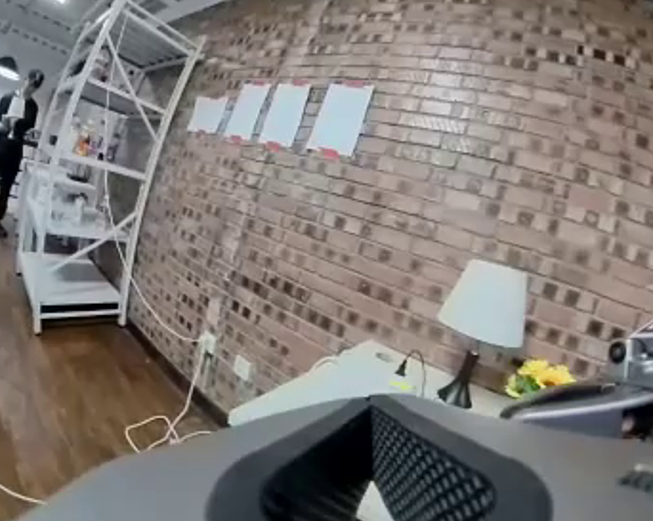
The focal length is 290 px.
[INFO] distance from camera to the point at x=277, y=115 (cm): 121
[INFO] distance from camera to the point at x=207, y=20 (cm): 165
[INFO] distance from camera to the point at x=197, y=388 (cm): 138
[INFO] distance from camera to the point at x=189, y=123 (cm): 155
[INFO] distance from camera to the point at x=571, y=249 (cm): 65
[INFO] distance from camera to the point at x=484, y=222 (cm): 78
